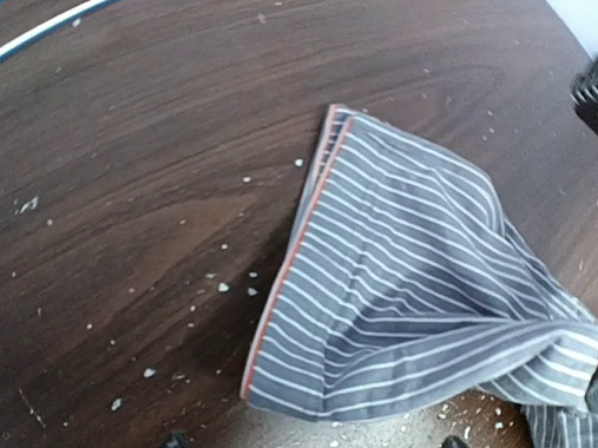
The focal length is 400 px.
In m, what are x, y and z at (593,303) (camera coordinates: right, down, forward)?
(0.219, 0.055, 0.234)

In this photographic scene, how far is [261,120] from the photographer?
7.64 inches

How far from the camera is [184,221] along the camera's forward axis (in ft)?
0.545

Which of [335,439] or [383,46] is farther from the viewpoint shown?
[383,46]

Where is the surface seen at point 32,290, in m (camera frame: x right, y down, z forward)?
(-0.110, 0.025, 0.136)

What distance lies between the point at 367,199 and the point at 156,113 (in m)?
0.111

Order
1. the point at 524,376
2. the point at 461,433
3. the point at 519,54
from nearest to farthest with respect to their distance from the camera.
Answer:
the point at 524,376 < the point at 461,433 < the point at 519,54

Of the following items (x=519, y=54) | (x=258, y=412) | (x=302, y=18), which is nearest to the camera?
(x=258, y=412)

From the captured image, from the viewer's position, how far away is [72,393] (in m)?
0.129

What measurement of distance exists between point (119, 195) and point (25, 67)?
0.097 meters

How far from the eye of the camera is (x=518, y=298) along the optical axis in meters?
0.179

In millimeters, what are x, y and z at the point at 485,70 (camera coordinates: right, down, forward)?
(144, -123, 273)

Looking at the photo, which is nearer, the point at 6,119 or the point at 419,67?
the point at 6,119

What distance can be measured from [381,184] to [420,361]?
0.098 metres

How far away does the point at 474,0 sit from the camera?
0.312m

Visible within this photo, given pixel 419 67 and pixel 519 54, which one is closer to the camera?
pixel 419 67

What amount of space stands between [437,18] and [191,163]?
0.233 m

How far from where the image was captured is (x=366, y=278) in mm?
174

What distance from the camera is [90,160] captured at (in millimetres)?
161

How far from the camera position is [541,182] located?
251 mm

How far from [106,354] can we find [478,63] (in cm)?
31.0

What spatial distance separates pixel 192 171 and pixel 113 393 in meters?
0.101

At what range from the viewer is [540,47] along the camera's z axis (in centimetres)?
32.7
